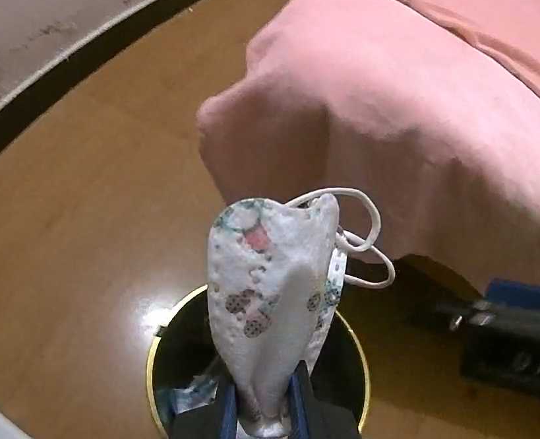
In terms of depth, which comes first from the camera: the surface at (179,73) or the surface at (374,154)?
surface at (374,154)
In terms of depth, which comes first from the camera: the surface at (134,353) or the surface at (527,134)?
surface at (527,134)
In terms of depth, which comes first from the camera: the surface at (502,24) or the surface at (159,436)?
surface at (159,436)
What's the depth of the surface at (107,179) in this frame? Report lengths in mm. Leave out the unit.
773
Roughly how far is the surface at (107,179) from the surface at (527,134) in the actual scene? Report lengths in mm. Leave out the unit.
735
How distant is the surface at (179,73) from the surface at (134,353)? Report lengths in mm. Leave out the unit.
716
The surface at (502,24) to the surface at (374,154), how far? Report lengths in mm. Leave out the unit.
612
